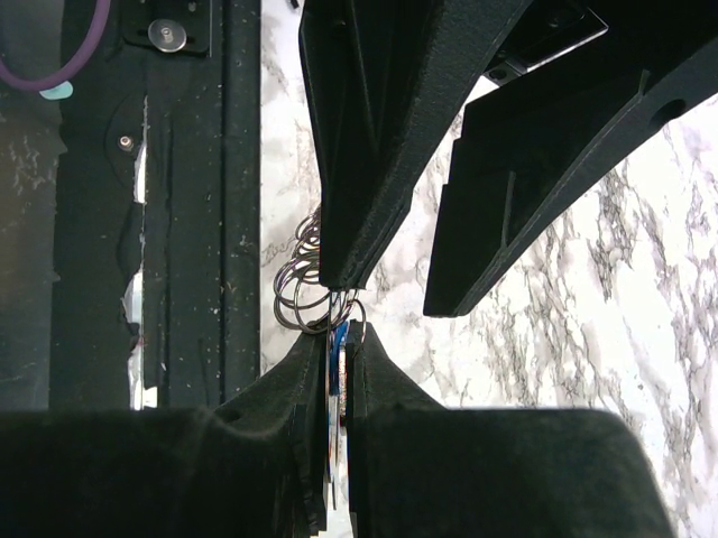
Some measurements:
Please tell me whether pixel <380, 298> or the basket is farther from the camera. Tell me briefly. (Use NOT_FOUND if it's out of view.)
NOT_FOUND
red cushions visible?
no
How far away does the blue key sit from the point where this was shot? Answer in m. Tell me briefly. (Use NOT_FOUND if it's out of view.)
0.118 meters, roughly.
Find how much deeper pixel <30, 231> is than pixel <526, 210> in this image. Answer in m. Tell me briefly.
0.211 meters behind.
